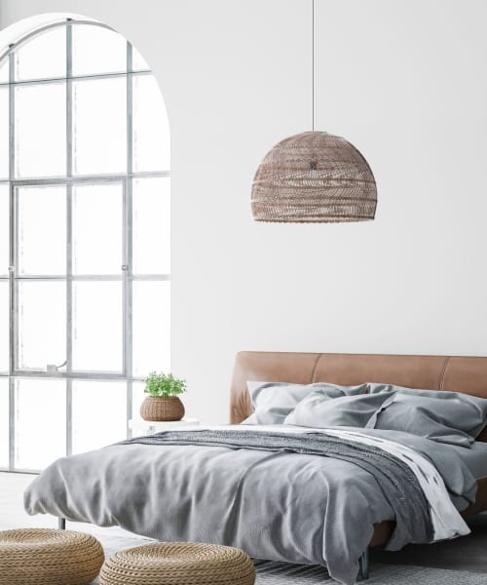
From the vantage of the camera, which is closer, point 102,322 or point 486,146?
point 486,146

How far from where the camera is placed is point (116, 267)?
7719 millimetres

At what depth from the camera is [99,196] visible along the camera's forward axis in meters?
7.80

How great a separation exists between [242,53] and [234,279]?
1480 millimetres

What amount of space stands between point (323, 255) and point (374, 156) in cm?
70

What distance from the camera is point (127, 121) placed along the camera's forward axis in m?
7.65

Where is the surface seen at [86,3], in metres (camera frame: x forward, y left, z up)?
(7.59, 1.10, 2.03)

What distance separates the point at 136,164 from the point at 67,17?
120 cm

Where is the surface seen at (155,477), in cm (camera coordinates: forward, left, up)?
(491, 40, -84)

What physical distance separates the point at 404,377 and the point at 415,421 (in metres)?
0.71

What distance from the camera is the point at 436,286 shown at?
6.49m

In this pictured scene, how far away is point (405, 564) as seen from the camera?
4941 millimetres

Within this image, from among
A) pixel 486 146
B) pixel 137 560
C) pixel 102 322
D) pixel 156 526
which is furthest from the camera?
pixel 102 322

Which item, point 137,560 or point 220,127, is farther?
point 220,127

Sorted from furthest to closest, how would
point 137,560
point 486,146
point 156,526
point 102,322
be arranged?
1. point 102,322
2. point 486,146
3. point 156,526
4. point 137,560

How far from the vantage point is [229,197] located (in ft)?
23.4

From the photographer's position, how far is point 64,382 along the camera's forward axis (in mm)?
7895

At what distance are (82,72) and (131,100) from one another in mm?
491

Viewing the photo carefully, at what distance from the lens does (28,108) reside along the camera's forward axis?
8.03 meters

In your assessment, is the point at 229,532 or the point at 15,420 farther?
the point at 15,420

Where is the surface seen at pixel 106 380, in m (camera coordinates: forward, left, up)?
(7.73, 0.98, -0.63)

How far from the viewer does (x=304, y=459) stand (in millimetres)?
4750

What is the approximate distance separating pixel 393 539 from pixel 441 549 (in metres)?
0.79
